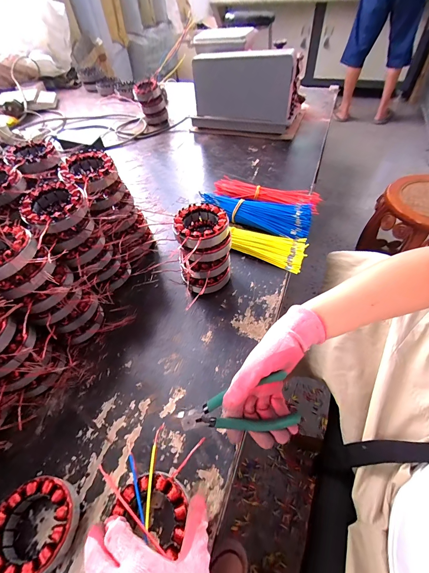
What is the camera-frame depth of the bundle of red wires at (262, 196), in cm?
65.3
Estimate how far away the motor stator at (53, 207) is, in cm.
40.4
